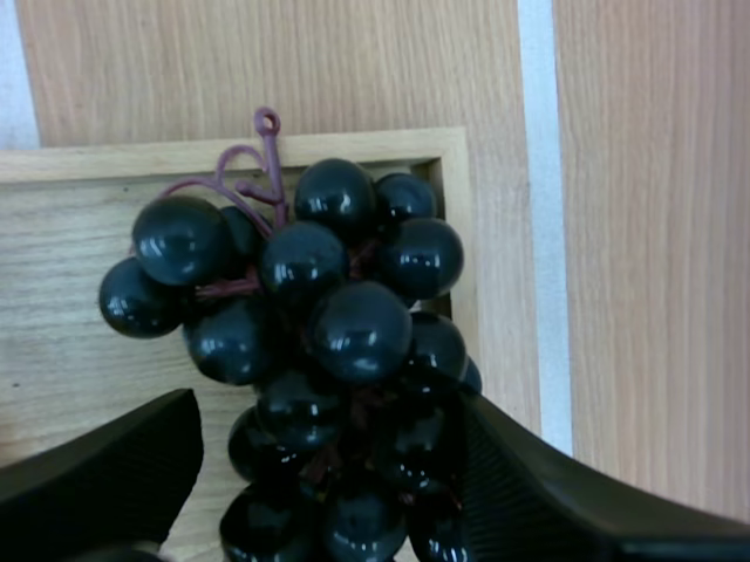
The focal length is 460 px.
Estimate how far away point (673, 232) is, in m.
0.161
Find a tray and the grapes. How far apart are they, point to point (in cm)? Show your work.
Tray: at (70, 224), depth ≈ 13.0 cm
Grapes: at (318, 317), depth ≈ 9.0 cm
Offset in the image plane ≈ 8.0 cm
Depth offset = 13.0 - 9.0 = 4.0 cm
Distance = √(offset in the image plane² + depth offset²) = √(8.0² + 4.0²) = 8.9 cm
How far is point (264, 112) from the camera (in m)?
0.116
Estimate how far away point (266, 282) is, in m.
0.099
